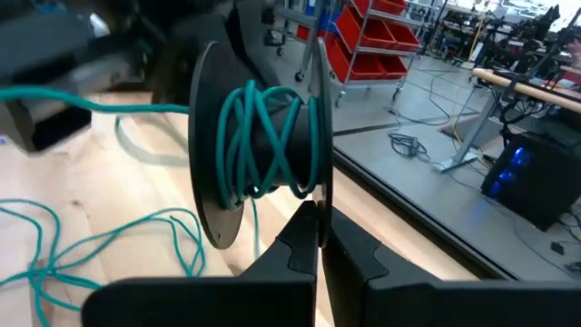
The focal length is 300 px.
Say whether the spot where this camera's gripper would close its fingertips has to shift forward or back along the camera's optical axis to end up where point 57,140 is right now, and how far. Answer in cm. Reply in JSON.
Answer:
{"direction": "forward", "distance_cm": 1.9}

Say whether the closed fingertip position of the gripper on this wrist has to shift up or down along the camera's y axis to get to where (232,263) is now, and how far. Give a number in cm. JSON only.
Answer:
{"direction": "down", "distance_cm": 7.1}

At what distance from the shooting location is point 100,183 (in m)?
0.31

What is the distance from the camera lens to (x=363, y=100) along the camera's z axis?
3.44 m

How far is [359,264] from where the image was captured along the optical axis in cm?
6.3

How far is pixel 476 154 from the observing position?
8.959 feet

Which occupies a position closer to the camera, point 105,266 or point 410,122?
point 105,266

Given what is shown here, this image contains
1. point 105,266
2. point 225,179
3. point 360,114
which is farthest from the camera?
point 360,114

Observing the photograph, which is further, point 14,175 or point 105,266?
point 14,175

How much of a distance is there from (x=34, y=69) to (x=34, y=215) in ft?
0.78

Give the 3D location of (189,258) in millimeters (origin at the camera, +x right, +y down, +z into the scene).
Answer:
(-91, 83, 259)

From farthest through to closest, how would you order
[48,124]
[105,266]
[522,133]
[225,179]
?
[522,133] > [105,266] > [48,124] > [225,179]

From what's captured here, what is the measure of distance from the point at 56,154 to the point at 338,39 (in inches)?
123.01

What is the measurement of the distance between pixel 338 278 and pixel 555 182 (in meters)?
2.40

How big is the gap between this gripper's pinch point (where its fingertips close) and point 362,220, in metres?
0.27

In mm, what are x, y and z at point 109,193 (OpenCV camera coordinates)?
(-190, 30, 303)

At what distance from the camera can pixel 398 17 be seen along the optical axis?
2.98 m

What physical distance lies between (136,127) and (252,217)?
23.4 cm

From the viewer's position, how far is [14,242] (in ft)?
0.77

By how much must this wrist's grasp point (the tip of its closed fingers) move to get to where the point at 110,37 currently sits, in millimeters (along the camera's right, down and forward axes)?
(-89, -74, 17)

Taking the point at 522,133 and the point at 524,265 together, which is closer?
the point at 524,265

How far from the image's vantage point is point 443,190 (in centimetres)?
205.6

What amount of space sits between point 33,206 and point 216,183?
0.900ft

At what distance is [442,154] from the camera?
258.9 cm

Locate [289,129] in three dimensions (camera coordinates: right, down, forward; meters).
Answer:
(-0.001, -0.012, 0.102)

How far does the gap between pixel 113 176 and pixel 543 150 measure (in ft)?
7.73

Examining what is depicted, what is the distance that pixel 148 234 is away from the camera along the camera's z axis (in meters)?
0.27
